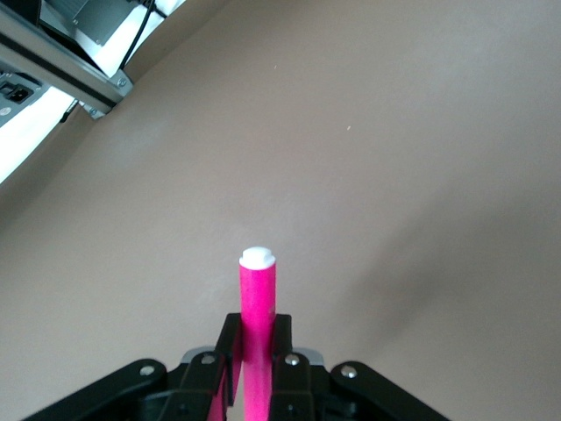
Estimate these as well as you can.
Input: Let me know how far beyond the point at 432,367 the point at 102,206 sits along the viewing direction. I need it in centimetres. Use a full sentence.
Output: Measured from the camera, the point at 102,206 sits behind the point at 432,367 by 8.7 centimetres.
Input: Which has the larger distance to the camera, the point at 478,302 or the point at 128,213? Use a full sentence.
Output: Checking the point at 478,302 against the point at 128,213, the farther from the camera turns out to be the point at 128,213.
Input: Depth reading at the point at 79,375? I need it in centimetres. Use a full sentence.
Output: The camera sees the point at 79,375 at a depth of 47.5 centimetres.
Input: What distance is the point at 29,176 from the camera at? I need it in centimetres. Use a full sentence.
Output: In camera coordinates, the point at 29,176 has a depth of 51.2 centimetres.
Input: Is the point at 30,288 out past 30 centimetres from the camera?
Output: yes
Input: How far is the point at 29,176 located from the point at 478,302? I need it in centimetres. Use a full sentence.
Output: The real-world distance between the point at 29,176 and the point at 478,302 is approximately 64.8 centimetres.
